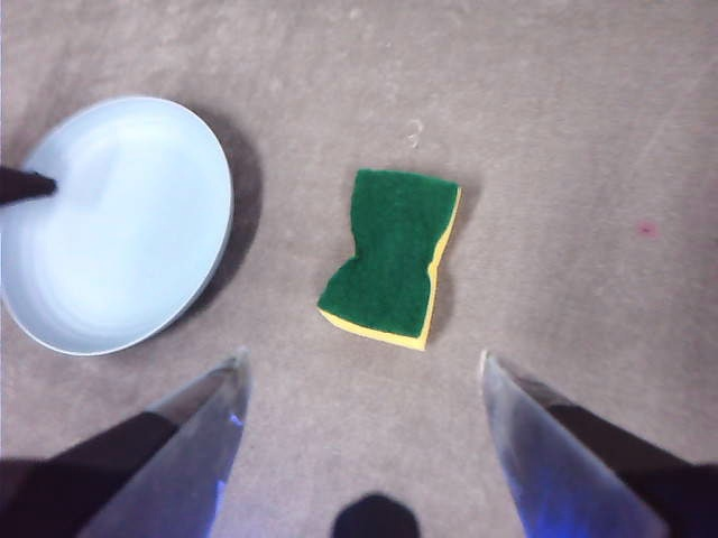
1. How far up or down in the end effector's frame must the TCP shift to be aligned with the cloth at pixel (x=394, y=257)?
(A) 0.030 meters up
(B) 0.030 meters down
B
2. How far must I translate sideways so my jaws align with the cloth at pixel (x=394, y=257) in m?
0.016 meters right
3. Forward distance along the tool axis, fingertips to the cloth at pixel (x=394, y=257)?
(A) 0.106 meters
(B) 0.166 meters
B
